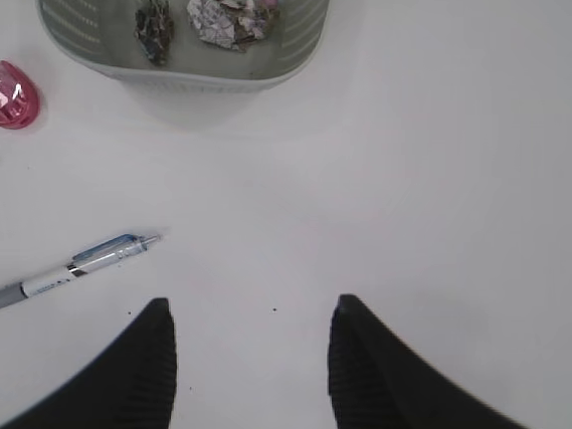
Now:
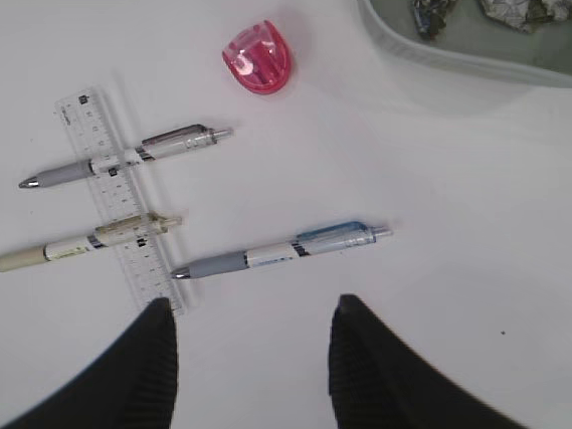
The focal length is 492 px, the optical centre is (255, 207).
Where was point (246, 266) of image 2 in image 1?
[24, 297]
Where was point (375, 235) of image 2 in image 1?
[143, 243]
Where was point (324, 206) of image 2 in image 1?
[94, 225]
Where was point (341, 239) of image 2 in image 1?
[112, 253]
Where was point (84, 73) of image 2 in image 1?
out of view
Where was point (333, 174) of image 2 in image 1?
[97, 194]
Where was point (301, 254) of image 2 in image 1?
[77, 274]
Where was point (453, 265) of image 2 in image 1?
[220, 259]
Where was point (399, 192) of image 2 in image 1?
[161, 201]
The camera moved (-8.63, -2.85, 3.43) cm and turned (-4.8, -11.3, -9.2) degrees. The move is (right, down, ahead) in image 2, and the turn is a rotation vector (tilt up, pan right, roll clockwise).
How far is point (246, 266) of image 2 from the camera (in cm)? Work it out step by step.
In image 1: (24, 297)
Lens distortion: small
Corrected for the turn = (24, 297) rotated by (4.8, 11.3, 9.2) degrees = (128, 223)
Shift in x = 128 - 246 = -118 px
Pixels from centre = 128 - 255 = -127 px
Depth = (focal length * move right - pixels from centre * move ahead) / shift = (492 * (-8.63) - (-127) * 3.43) / (-118) = (-4245.96 - (-435.61)) / (-118) = -3810.35 / (-118) = 32.3 cm
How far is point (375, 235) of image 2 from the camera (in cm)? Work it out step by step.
In image 1: (143, 243)
Lens distortion: small
Corrected for the turn = (143, 243) rotated by (4.8, 11.3, 9.2) degrees = (241, 191)
Shift in x = 241 - 375 = -134 px
Pixels from centre = 241 - 255 = -14 px
Depth = (focal length * move right - pixels from centre * move ahead) / shift = (492 * (-8.63) - (-14) * 3.43) / (-134) = (-4245.96 - (-48.02)) / (-134) = -4197.94 / (-134) = 31.3 cm
